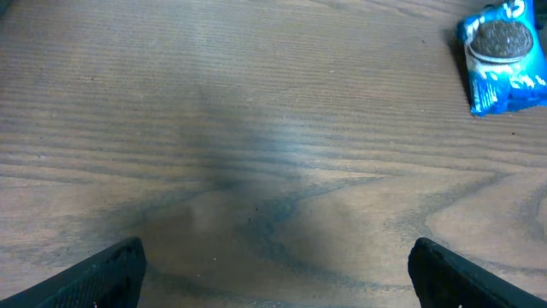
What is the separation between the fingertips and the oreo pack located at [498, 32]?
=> About 11.1 inches.
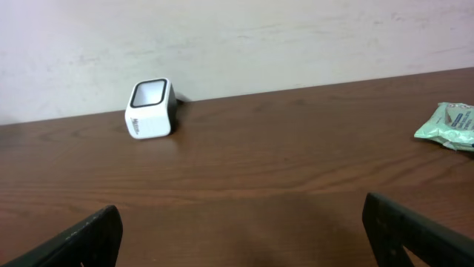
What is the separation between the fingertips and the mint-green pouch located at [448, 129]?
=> About 15.3 inches.
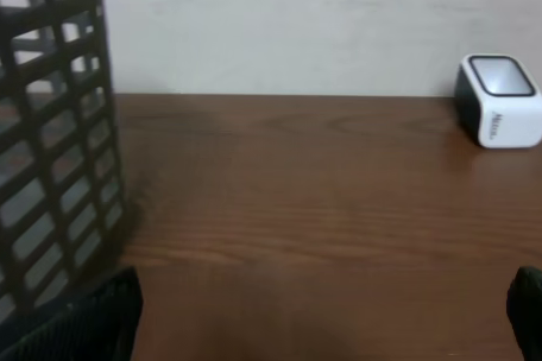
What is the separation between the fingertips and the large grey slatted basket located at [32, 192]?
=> About 7.4 inches.
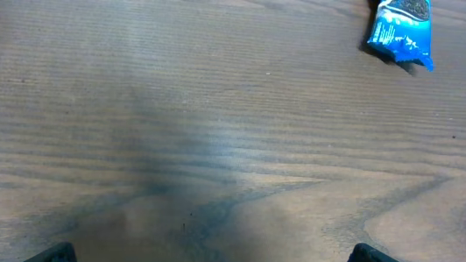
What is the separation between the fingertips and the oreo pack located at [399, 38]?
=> About 11.2 inches.
